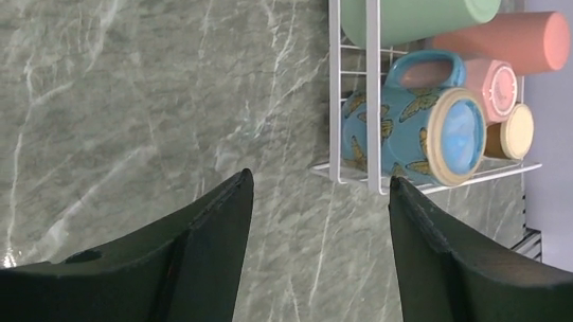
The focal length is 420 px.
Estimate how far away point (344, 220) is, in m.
0.483
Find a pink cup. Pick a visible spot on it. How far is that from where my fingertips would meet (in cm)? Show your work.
Where the fingertips would meet: pixel (321, 183), depth ~ 14.9 cm
Pink cup: pixel (527, 40), depth ~ 41.3 cm
Ahead = object depth - fingertip depth = 41.3 - 14.9 = 26.4 cm
Right of the fingertips ~ 19.7 cm
Down from the fingertips ~ -11.1 cm
Distance = sqrt(ahead**2 + right**2 + down**2) = sqrt(26.4**2 + 19.7**2 + (-11.1)**2) = 34.8 cm
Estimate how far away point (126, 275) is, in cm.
6.3
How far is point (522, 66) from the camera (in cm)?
42.7
